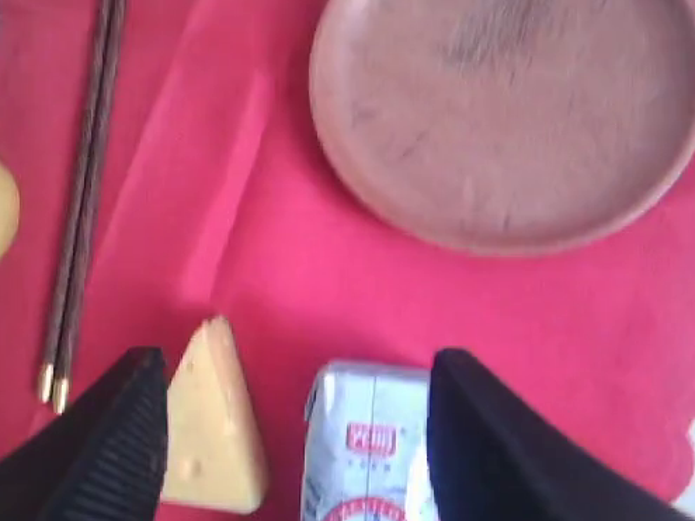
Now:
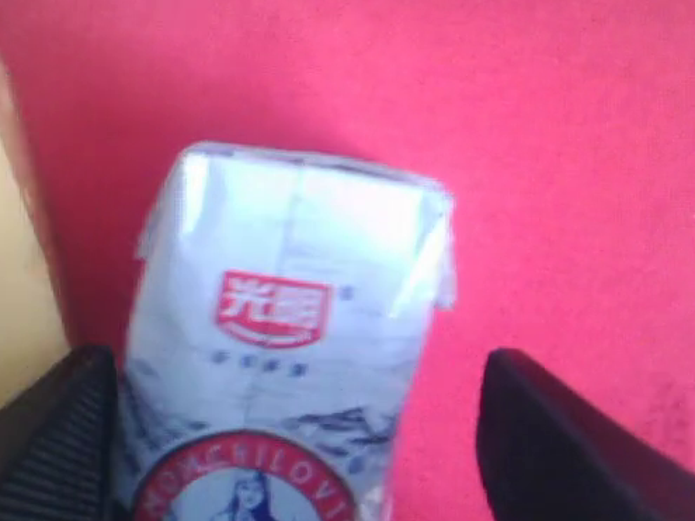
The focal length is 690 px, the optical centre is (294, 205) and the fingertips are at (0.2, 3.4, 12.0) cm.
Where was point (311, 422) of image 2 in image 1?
[396, 491]
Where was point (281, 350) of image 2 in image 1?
[377, 458]
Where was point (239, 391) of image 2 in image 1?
[361, 478]
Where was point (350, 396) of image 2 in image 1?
[410, 478]
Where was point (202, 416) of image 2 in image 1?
[346, 490]
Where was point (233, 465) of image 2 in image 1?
[363, 512]
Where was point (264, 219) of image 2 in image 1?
[362, 400]
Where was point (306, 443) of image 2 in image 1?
[394, 501]
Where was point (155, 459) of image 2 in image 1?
[326, 512]
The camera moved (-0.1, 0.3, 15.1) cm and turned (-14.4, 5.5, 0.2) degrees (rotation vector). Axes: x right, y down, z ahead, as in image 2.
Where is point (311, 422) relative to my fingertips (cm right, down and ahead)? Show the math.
Match in image 1: (396, 491)
Lens distortion: small
Without the rotation = (396, 491) rotated by (14.4, -5.5, -0.2) degrees = (325, 301)
Parallax in y = 301 - 422 = -121 px
Pixels from centre = 301 - 205 = 96 px
Depth = (focal length × move down - pixels from centre × move ahead) / parallax = (690 × 0.3 - 96 × 15.1) / (-121) = (207 - 1449.6) / (-121) = -1242.6 / (-121) = 10.3 cm
Right of the camera = (x - centre x) × depth / focal length = (311 - 294) × 10.3 / 690 = 0.3 cm
Down from the camera = (y - centre y) × depth / focal length = (422 - 205) × 10.3 / 690 = 3.2 cm
From the fingertips = (right, down, depth) - fingertips = (0.3, 3.2, 10.3) - (0.2, 3.4, 12.0) = (0.1, -0.2, -1.7) cm
Would closing now pinch that exact spot? yes
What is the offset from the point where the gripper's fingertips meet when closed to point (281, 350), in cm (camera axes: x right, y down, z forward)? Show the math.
Match in image 1: (377, 458)
Lens distortion: small
Without the rotation = (377, 458) rotated by (14.4, -5.5, -0.2) degrees = (308, 273)
Parallax in y = 273 - 350 = -77 px
Pixels from centre = 273 - 205 = 68 px
Depth = (focal length × move down - pixels from centre × move ahead) / parallax = (690 × 0.3 - 68 × 15.1) / (-77) = (207 - 1026.8) / (-77) = -819.8 / (-77) = 10.6 cm
Right of the camera = (x - centre x) × depth / focal length = (281 - 294) × 10.6 / 690 = -0.2 cm
Down from the camera = (y - centre y) × depth / focal length = (350 - 205) × 10.6 / 690 = 2.2 cm
From the fingertips = (right, down, depth) - fingertips = (-0.2, 2.2, 10.6) - (0.2, 3.4, 12.0) = (-0.4, -1.2, -1.4) cm
Would closing now pinch that exact spot? maybe
